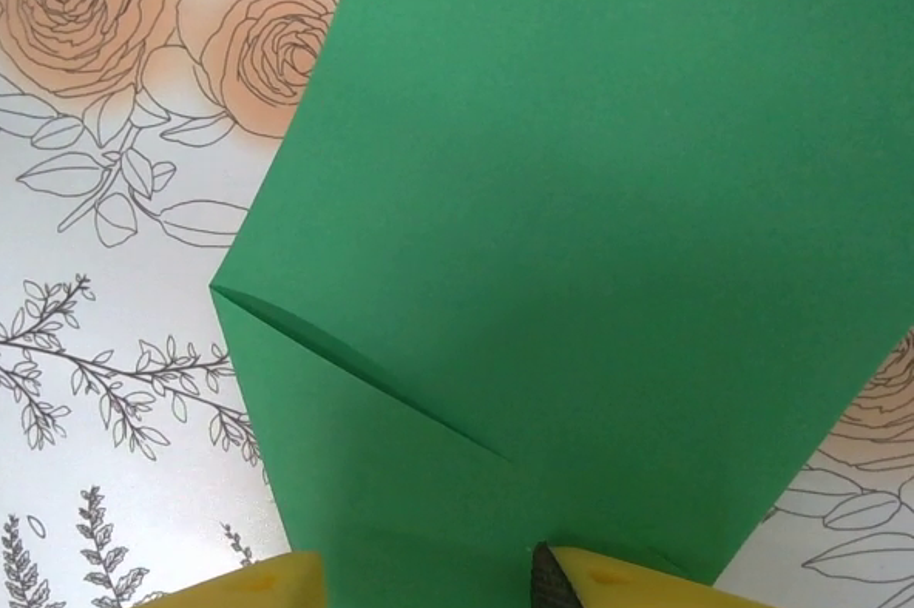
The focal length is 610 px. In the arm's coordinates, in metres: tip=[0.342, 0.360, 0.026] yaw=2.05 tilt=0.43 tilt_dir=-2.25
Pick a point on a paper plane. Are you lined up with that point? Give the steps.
Paper plane: pixel (575, 255)
Spot straight below the gripper: (436, 565)
Gap right in the picture ≈ 0.021 m
Gap up in the picture ≈ 0.049 m
Picture right, in the arm's axes = (cos(yaw), sin(yaw)) = (cos(2.05), sin(2.05)) = (-0.461, 0.887)
Picture up, in the arm's axes = (-sin(yaw), cos(yaw)) = (-0.887, -0.461)
Move = gap right · picture right + gap up · picture up = 0.021 · (-0.461, 0.887) + 0.049 · (-0.887, -0.461) = (-0.053, -0.004) m
Target = tip + move = (0.342, 0.360) + (-0.053, -0.004) = (0.289, 0.356) m
Length of the move = √((-0.053)² + (-0.004)²) = 0.053 m
Lined up (within 0.02 m)? 0.053 ≥ 0.02, so no
